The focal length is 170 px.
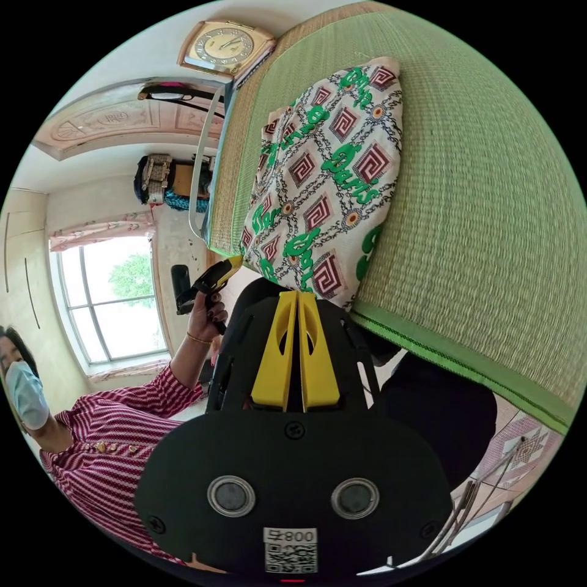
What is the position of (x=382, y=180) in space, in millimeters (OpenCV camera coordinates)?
(98, -135, 156)

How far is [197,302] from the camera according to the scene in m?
0.312

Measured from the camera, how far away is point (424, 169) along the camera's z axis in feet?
0.411

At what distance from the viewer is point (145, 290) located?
2604 mm

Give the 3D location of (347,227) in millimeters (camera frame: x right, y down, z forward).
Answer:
(62, -87, 198)

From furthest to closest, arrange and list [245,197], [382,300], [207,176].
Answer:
[207,176], [245,197], [382,300]

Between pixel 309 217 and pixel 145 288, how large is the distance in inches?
148.45

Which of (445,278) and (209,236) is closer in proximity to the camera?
(445,278)

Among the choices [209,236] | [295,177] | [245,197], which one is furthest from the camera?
[209,236]

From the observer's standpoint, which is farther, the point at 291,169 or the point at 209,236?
the point at 209,236

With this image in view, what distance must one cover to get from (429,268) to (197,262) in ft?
11.745

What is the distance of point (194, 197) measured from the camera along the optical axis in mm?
789

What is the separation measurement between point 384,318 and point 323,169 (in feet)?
0.773

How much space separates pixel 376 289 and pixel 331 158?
0.678 feet

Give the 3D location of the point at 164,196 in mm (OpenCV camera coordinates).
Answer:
(-1804, -1391, 1707)

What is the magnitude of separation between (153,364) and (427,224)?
15.695 feet

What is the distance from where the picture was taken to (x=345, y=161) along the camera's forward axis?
0.638 ft

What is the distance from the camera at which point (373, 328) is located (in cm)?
19.3

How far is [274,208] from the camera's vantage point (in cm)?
30.5

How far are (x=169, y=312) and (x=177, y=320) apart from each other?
0.760 feet

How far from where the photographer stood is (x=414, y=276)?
0.502 ft

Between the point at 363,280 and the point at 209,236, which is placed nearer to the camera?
the point at 363,280

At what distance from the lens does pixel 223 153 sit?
0.607m
